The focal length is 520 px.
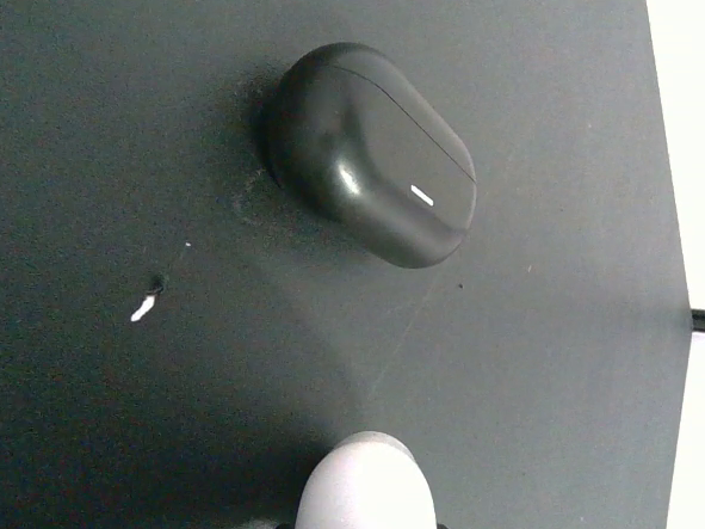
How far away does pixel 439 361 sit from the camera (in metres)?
0.172

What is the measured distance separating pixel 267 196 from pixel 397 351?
0.065 metres

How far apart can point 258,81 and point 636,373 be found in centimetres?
44.8

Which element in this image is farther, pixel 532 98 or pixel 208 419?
pixel 532 98

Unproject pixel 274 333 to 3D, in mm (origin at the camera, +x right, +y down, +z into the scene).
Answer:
(-17, 15, 114)

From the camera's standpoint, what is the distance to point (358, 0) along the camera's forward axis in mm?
130

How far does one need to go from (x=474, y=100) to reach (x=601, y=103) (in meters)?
0.171

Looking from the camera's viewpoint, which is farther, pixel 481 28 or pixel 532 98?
pixel 532 98

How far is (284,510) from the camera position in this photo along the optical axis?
119 mm

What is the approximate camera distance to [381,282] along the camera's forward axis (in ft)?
0.471

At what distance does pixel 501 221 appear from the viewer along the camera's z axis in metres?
0.203

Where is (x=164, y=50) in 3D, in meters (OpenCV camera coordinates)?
(-0.033, -0.037, 0.090)

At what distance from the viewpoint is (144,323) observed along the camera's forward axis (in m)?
0.090

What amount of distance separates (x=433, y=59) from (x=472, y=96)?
2.8 cm

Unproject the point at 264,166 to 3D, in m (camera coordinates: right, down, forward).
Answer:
(-0.018, -0.020, 0.109)

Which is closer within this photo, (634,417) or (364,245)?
(364,245)

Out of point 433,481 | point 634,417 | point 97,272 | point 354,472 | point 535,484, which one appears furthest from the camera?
point 634,417

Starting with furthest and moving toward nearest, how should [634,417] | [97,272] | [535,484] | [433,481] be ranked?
[634,417], [535,484], [433,481], [97,272]

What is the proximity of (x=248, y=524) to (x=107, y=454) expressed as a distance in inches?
1.55

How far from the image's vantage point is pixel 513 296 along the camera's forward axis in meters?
0.217

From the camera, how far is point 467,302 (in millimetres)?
184

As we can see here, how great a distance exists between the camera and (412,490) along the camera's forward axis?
0.351 ft

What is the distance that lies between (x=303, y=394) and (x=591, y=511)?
313 millimetres
